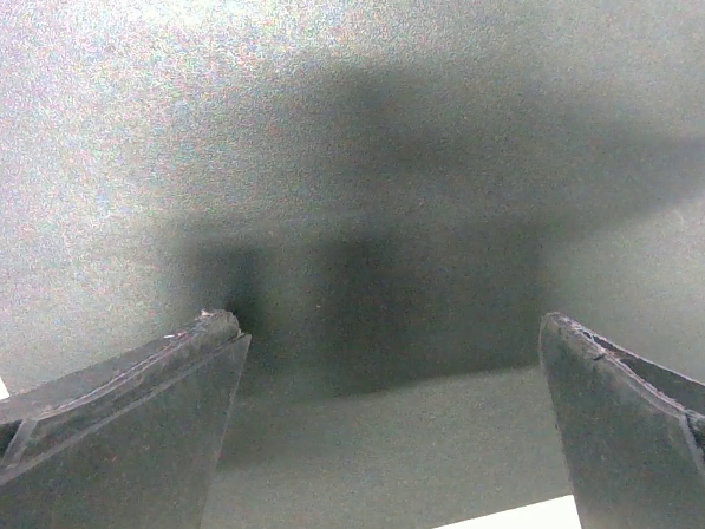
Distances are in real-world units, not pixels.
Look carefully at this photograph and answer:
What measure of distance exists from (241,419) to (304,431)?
0.067 feet

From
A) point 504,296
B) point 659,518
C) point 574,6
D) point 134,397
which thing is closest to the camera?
point 659,518

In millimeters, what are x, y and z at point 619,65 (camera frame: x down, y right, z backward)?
(-56, 75, -136)

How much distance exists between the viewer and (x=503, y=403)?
172 millimetres

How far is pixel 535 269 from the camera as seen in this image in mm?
156

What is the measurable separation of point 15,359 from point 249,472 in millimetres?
78

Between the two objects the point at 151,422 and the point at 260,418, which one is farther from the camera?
the point at 260,418

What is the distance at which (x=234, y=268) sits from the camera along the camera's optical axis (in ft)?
0.493

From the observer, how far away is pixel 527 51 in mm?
134

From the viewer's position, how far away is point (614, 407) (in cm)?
9.0

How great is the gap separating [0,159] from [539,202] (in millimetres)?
145

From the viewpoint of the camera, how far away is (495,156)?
0.143 metres

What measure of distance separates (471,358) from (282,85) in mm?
101

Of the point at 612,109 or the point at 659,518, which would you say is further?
the point at 612,109

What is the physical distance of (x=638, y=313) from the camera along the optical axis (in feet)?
0.537

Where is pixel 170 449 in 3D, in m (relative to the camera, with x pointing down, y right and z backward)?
(0.038, -0.037, -0.110)

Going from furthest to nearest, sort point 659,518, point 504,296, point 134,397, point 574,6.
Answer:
point 504,296 → point 574,6 → point 134,397 → point 659,518

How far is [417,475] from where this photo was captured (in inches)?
7.11

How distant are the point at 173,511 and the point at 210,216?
0.073 metres

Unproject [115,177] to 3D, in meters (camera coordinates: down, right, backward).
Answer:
(-0.023, -0.062, -0.140)

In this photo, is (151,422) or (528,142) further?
(528,142)

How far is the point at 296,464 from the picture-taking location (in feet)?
0.575

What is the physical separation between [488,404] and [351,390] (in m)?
0.048
